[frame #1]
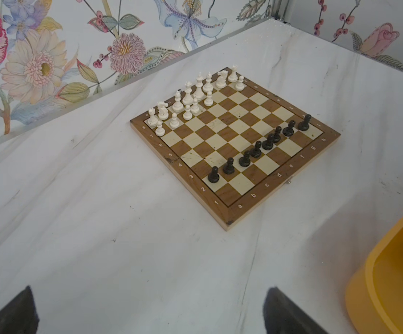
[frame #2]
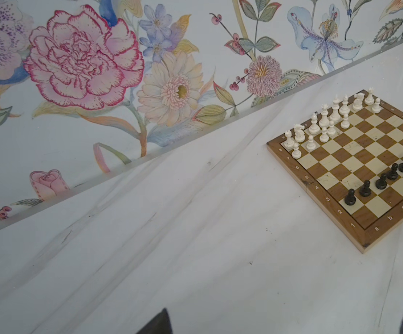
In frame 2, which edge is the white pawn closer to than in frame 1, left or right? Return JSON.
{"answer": "right"}
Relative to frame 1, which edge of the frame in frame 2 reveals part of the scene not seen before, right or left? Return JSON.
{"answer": "left"}
